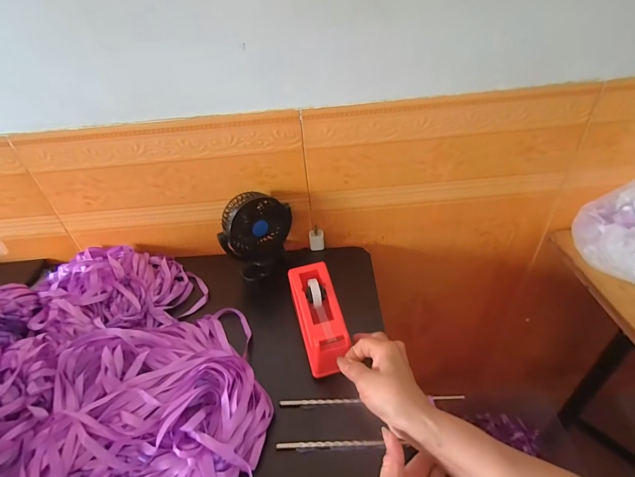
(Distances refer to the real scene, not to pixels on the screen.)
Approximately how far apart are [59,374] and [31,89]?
40.2 centimetres

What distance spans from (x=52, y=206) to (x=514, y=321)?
40.86 inches

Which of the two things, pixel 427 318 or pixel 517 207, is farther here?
pixel 427 318

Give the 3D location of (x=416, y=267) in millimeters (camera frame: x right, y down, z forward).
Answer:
(210, 61, 748)

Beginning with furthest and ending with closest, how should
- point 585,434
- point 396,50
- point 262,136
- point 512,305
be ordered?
point 585,434 → point 512,305 → point 262,136 → point 396,50

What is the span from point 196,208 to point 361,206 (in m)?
0.301

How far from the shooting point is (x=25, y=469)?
355 mm

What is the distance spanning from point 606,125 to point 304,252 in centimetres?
54.9

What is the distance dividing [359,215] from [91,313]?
0.459 m

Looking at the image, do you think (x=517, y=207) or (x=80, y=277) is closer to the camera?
(x=80, y=277)

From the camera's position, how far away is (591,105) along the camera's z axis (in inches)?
21.76

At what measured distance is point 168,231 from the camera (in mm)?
666

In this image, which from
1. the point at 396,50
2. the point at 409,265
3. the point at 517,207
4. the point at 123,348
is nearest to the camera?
the point at 123,348

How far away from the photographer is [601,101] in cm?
54.7

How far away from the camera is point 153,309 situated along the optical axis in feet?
1.852

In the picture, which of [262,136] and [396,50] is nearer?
[396,50]

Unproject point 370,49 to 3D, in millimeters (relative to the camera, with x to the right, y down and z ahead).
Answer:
(76, -271, 507)

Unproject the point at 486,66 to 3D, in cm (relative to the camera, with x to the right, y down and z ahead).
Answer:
(24.7, -25.1, 51.6)

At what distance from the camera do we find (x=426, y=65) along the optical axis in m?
0.516

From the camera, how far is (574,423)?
3.192ft

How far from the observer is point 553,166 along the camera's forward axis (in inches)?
24.35

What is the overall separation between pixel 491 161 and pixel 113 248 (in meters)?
0.699

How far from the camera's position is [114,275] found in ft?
1.950
